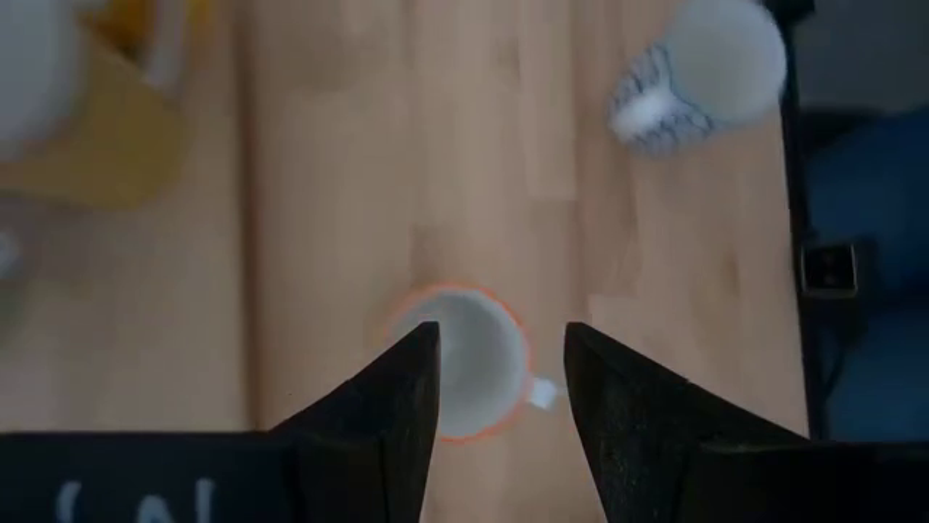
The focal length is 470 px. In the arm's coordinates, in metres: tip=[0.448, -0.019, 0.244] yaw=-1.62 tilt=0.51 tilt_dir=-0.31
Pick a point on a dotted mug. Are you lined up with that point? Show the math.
Dotted mug: pixel (457, 362)
Spot straight below the gripper: (435, 340)
Offset right in the picture: about 0.011 m
Offset up in the picture: about -0.013 m
Picture right, in the arm's axes = (cos(yaw), sin(yaw)) = (cos(-1.62), sin(-1.62)) = (-0.049, -0.999)
Picture up, in the arm's axes = (-sin(yaw), cos(yaw)) = (0.999, -0.049)
Move = offset right * picture right + offset up * picture up = 0.011 * (-0.049, -0.999) + (-0.013) * (0.999, -0.049) = (-0.014, -0.010) m
New position = tip + move = (0.448, -0.019) + (-0.014, -0.010) = (0.434, -0.029) m
Length of the move = sqrt((-0.014)^2 + (-0.010)^2) = 0.017 m
Lined up (within 0.02 m)? 0.017 < 0.02, so yes
